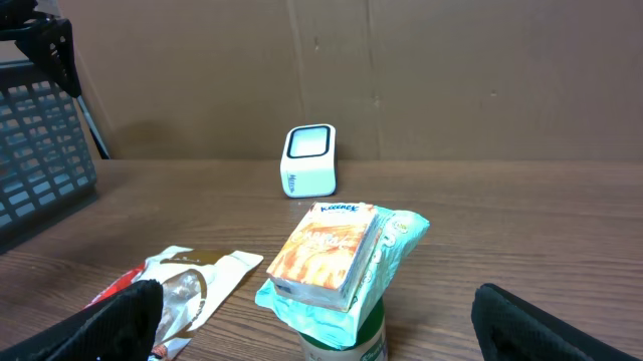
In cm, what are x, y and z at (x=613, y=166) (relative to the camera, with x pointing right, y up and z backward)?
(44.7, 1.8, -48.9)

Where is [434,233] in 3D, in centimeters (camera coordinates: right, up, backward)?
(14.6, -6.8, -41.1)

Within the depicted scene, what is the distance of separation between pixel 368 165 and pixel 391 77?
0.550 ft

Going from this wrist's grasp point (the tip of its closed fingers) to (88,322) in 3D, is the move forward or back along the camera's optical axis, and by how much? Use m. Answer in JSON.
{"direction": "back", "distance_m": 0.027}

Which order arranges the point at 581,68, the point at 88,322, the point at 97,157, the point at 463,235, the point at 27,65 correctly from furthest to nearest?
the point at 97,157 > the point at 27,65 > the point at 581,68 > the point at 463,235 > the point at 88,322

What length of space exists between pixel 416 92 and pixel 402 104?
0.032m

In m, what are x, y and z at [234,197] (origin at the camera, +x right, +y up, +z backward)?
(-0.153, -0.033, -0.594)

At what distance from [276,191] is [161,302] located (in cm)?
49.1

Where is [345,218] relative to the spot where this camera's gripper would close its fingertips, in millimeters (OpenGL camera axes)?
(19, 7, -136)

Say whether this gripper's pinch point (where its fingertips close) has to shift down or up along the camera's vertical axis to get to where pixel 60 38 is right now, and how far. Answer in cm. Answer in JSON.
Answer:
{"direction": "up", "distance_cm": 18.2}

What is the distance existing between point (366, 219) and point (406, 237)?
0.042 meters

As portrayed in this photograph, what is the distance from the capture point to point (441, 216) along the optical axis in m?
0.443

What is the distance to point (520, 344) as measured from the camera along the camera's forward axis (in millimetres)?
73

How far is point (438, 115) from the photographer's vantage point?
57.2cm

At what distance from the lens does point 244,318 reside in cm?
33.2

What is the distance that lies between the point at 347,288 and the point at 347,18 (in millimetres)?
496

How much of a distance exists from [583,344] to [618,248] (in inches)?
15.39

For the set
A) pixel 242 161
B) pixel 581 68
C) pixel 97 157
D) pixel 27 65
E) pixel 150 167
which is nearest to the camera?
pixel 581 68

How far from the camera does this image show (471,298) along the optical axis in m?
0.311

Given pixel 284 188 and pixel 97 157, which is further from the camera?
pixel 97 157

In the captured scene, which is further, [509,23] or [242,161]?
[242,161]

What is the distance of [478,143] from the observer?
0.568m

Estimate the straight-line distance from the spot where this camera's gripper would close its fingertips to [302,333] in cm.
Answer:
14.2

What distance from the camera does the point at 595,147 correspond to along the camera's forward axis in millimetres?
505

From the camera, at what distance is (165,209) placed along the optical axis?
59.4cm

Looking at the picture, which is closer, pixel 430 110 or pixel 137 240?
pixel 137 240

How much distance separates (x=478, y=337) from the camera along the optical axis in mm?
93
